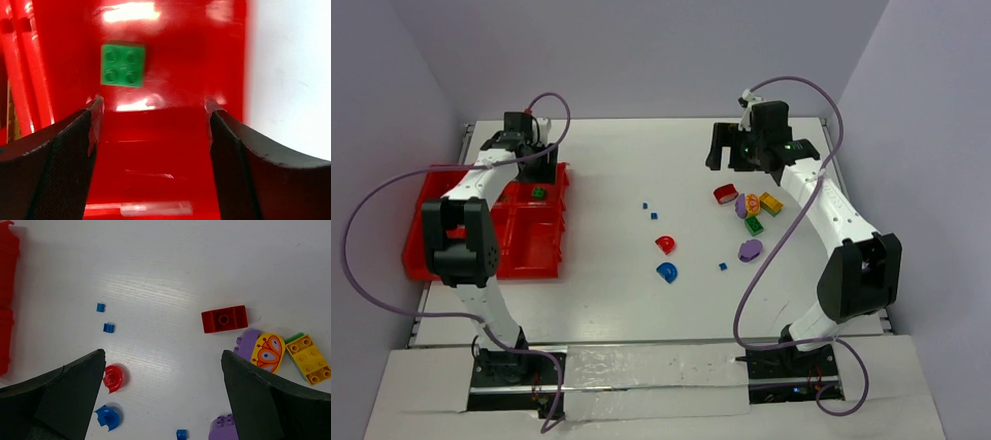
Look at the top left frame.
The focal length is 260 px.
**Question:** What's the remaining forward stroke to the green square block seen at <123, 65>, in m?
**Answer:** 0.051 metres.

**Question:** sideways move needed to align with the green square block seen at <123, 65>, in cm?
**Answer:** 2.6 centimetres left.

